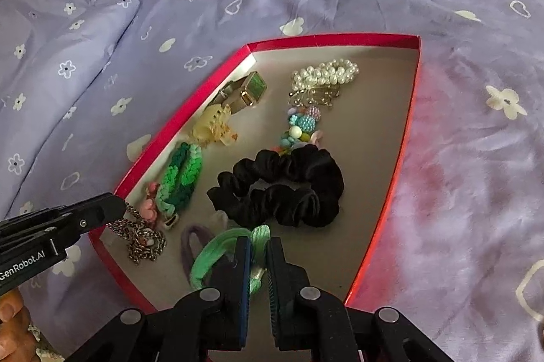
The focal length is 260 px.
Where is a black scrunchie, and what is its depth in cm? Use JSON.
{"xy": [313, 204], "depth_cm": 13.0}
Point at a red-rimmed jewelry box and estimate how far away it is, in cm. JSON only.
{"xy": [365, 129], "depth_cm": 17.1}
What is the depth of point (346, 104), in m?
0.194
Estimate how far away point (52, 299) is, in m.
0.174
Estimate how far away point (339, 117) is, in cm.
18.9
